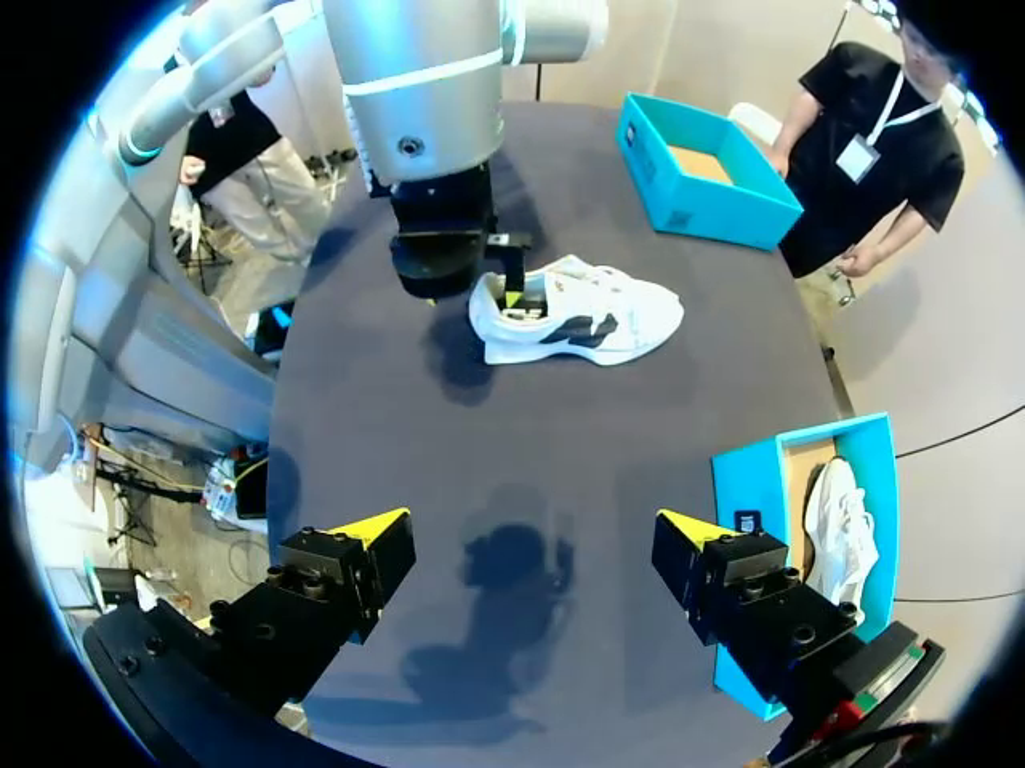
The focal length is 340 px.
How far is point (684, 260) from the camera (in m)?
0.524
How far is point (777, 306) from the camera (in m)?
0.512
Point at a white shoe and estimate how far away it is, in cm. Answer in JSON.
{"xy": [577, 312], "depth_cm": 37.0}
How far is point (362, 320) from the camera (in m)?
0.458
